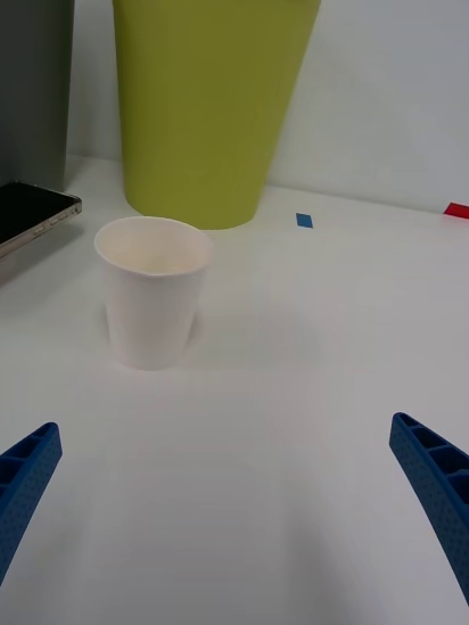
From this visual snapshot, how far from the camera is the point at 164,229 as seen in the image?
30.0cm

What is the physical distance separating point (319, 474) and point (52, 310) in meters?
0.219

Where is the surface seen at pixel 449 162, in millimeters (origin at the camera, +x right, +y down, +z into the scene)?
(290, -203, 600)

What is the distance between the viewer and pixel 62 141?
458 mm

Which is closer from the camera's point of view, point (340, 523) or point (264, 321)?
point (340, 523)

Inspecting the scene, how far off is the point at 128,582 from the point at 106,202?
397 millimetres

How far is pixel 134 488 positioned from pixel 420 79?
0.560 meters

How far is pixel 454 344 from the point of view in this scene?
385 mm

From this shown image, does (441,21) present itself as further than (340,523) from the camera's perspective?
Yes

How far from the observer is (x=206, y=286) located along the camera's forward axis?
0.392 m

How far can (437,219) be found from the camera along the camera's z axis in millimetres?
624

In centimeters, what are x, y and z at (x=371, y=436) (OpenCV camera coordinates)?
(8.7, 7.9, 28.6)

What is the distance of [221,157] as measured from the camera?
1.413ft

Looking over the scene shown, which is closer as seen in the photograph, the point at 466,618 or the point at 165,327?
the point at 466,618

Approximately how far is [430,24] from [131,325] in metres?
0.500

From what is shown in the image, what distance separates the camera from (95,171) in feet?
1.850

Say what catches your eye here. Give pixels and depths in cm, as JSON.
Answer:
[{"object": "cup", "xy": [153, 290], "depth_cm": 25.0}, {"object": "gray bin", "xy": [11, 63], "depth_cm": 35.7}, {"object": "light green bin", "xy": [205, 96], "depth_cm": 38.8}]

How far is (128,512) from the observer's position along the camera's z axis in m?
0.219
